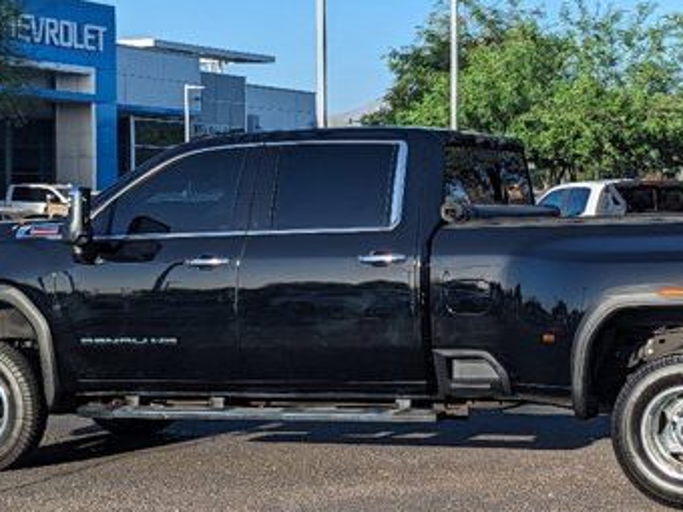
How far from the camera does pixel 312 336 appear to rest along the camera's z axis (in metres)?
7.44

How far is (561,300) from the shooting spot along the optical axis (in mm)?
6949

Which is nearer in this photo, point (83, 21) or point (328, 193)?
point (328, 193)

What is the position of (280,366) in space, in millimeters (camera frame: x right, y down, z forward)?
(-327, 592, 7552)

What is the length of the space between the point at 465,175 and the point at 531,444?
1825 mm

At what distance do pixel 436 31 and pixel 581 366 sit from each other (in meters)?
37.6

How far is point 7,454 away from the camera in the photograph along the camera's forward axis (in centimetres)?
807

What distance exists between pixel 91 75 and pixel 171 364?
46888mm

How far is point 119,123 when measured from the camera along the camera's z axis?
59.7m

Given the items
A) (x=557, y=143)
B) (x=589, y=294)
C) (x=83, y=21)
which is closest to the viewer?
(x=589, y=294)

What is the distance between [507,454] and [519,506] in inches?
56.4

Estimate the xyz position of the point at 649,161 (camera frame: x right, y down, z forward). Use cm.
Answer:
(751, -231, 3396)

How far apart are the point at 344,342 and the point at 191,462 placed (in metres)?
1.52

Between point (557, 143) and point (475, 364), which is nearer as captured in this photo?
point (475, 364)

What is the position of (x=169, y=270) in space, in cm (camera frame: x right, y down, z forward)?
(-94, 8, 776)

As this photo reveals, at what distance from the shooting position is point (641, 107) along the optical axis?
1298 inches

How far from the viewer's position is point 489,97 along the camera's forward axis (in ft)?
116

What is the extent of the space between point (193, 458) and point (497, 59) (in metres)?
28.7

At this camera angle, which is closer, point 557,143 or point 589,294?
point 589,294

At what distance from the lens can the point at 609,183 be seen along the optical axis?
19745mm

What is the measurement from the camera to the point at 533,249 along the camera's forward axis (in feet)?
23.0

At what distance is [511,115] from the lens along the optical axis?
3562 centimetres

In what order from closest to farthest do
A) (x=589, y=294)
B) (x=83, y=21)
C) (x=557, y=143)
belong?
1. (x=589, y=294)
2. (x=557, y=143)
3. (x=83, y=21)
